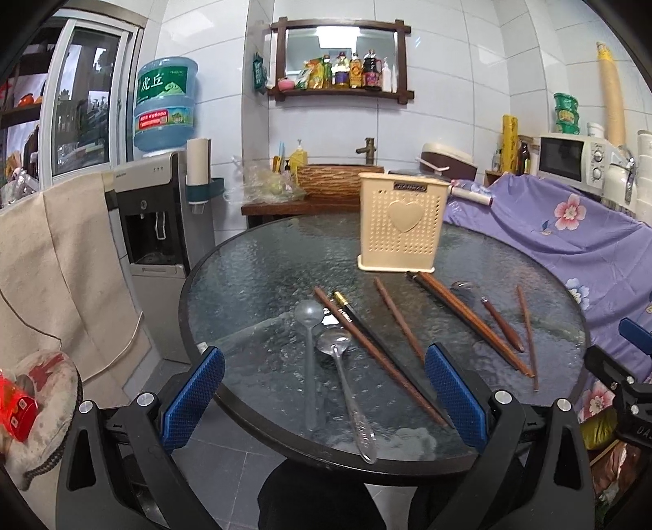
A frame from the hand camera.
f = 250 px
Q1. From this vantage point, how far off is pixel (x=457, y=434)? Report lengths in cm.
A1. 15.1 centimetres

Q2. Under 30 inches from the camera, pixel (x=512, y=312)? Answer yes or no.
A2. yes

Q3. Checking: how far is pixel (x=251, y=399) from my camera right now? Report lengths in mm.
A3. 191 millimetres

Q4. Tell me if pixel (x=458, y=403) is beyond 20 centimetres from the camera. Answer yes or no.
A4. no

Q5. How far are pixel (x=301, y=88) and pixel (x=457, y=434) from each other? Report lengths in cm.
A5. 140.0 centimetres

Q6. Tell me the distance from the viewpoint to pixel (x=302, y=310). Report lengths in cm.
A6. 29.4 centimetres

